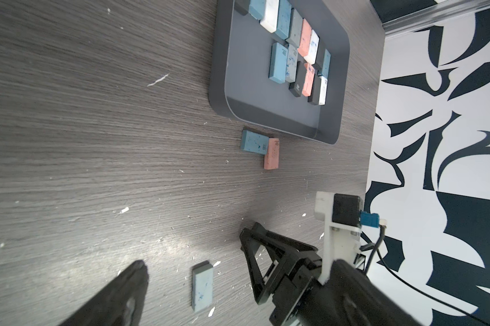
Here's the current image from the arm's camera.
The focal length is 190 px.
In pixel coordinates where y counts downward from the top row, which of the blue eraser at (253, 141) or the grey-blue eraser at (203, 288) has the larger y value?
the grey-blue eraser
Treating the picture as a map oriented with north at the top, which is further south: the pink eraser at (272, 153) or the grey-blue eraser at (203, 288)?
the grey-blue eraser
